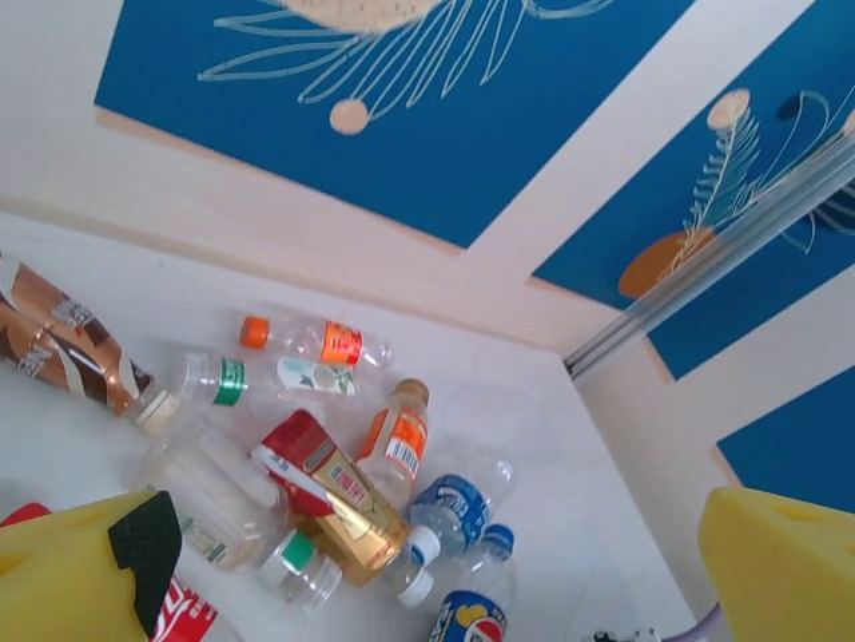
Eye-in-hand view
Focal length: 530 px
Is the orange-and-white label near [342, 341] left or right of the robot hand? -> left
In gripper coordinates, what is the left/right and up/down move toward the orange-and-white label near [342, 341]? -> 90 millimetres to the left, then 176 millimetres down
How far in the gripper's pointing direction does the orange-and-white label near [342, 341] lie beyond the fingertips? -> 397 millimetres
